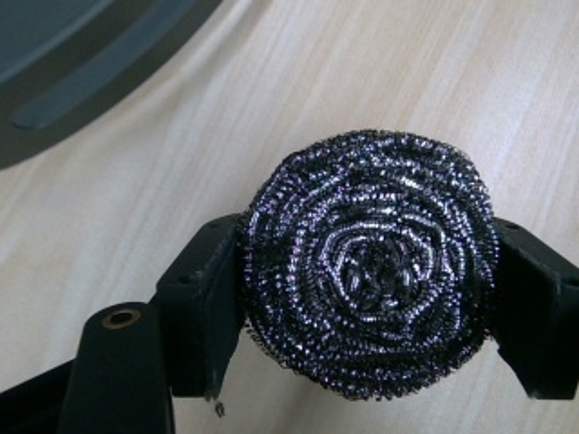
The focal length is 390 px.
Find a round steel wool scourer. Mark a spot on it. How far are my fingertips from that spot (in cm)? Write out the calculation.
Where the fingertips would meet: at (357, 243), depth ≈ 11.4 cm
Round steel wool scourer: at (368, 237), depth ≈ 8.1 cm
Ahead = object depth − fingertip depth = 8.1 − 11.4 = -3.3 cm
Right of the fingertips ≈ 0.0 cm
Down from the fingertips ≈ -0.3 cm
Total distance = √(ahead² + right² + down²) = √((-3.3)² + 0.0² + (-0.3)²) = 3.3 cm
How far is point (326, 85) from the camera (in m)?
0.154
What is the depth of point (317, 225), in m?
0.082
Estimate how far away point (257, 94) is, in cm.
15.3
